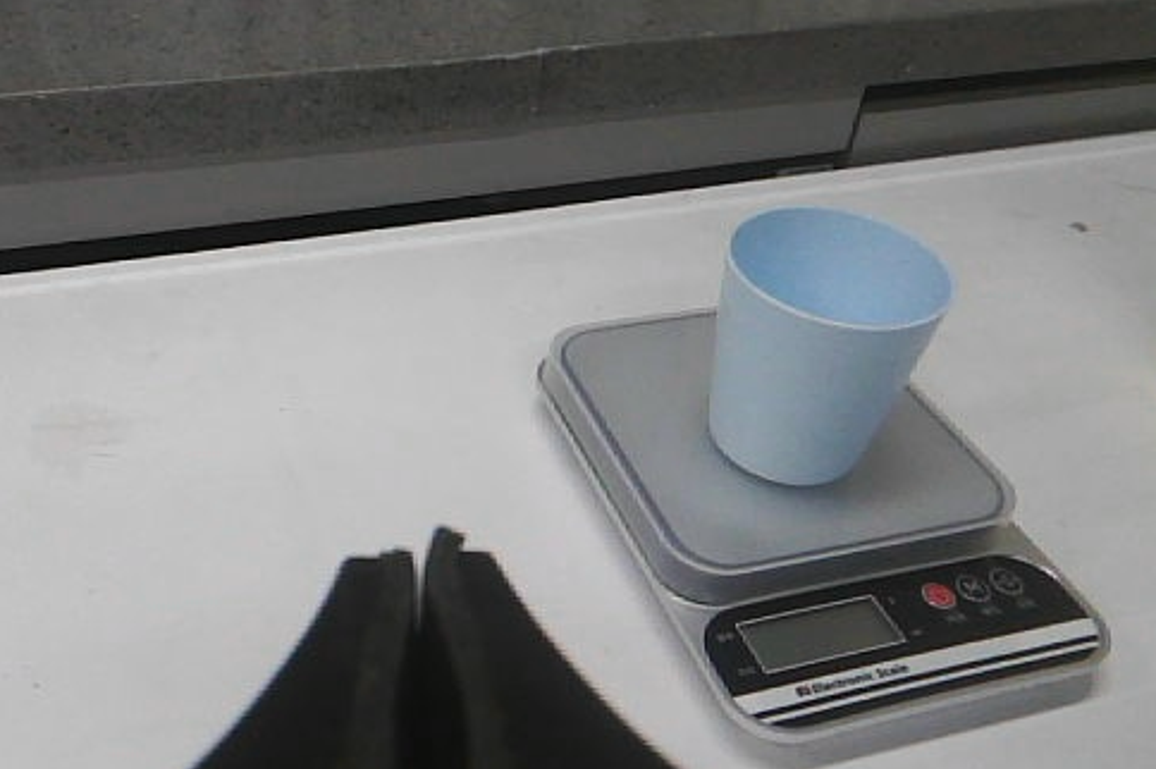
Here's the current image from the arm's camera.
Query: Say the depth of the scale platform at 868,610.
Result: Looks like 41.1 cm.
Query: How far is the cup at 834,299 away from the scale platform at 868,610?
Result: The distance is about 11.4 cm.
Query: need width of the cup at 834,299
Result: About 6.8 cm, judging by the image.
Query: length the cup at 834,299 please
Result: I'd guess 10.1 cm.
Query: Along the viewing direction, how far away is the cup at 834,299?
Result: 44.2 cm or so.
